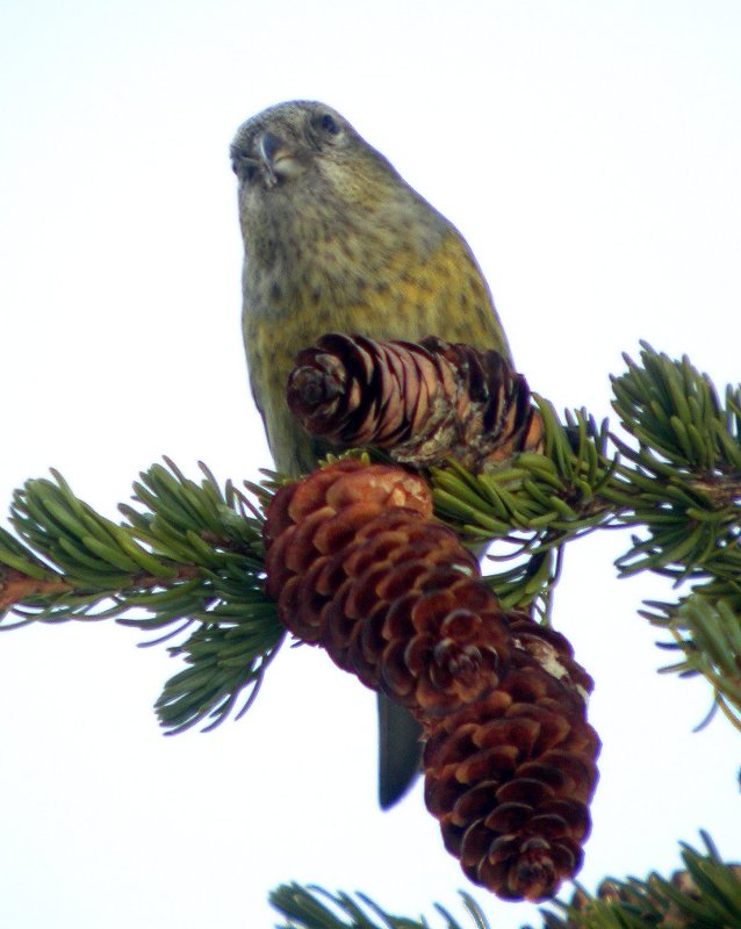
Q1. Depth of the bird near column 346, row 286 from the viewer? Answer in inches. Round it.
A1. Approx. 13 inches.

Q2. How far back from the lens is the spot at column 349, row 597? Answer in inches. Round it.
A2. Approx. 9 inches.

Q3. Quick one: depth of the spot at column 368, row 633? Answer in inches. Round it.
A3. Approx. 9 inches.

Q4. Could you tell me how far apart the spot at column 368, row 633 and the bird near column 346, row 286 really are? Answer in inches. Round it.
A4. Approx. 5 inches.

